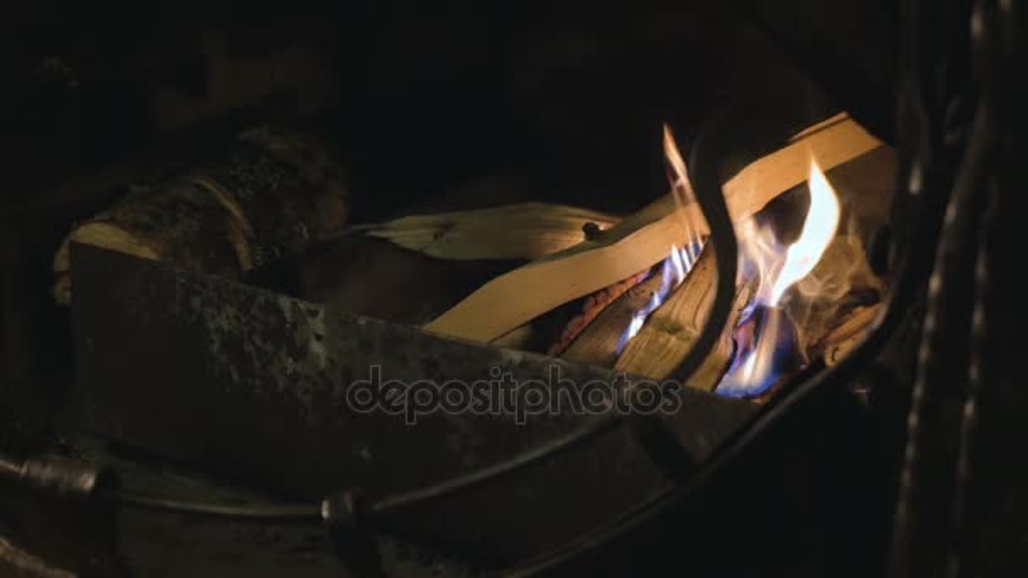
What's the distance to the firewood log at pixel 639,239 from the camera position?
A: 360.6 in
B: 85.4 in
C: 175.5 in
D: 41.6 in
D

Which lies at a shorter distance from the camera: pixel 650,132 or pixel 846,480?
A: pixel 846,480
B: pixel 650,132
A

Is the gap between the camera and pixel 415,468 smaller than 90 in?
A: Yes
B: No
A

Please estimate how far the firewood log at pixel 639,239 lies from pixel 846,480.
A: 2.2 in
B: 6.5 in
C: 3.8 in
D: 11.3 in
D

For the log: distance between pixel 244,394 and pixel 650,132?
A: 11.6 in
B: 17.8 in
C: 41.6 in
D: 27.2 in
B

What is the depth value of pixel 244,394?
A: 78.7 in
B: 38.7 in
B

